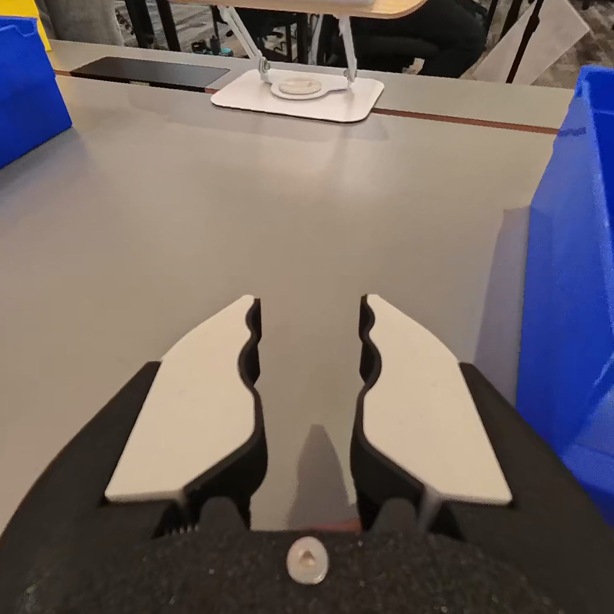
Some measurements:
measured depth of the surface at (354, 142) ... 416mm
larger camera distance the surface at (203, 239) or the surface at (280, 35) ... the surface at (280, 35)
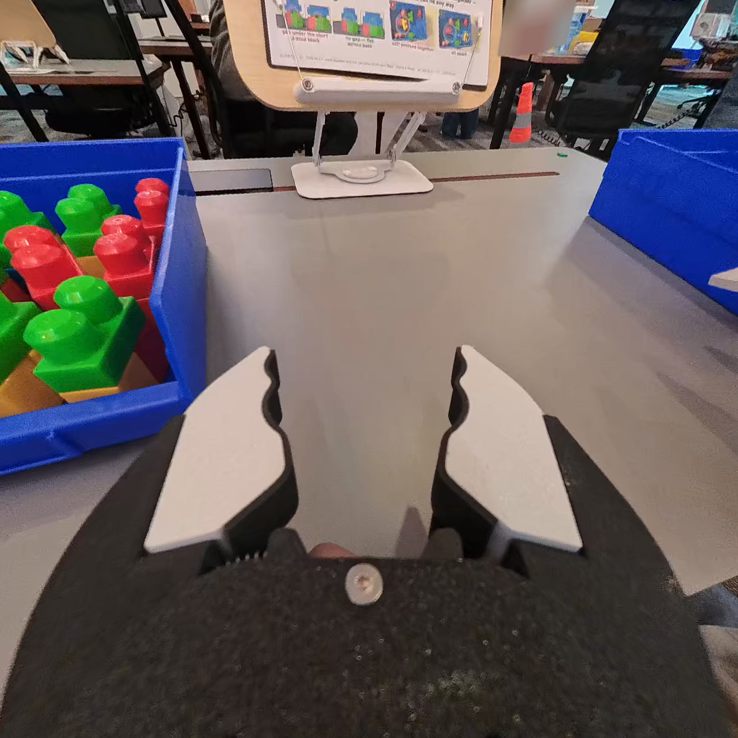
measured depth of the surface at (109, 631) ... 47mm
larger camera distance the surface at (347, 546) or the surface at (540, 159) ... the surface at (540, 159)
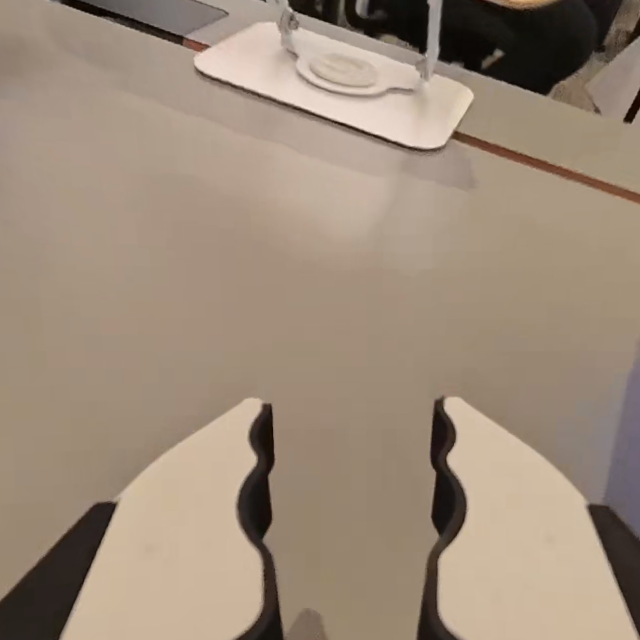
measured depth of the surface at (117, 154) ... 396mm
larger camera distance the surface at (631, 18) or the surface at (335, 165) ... the surface at (631, 18)
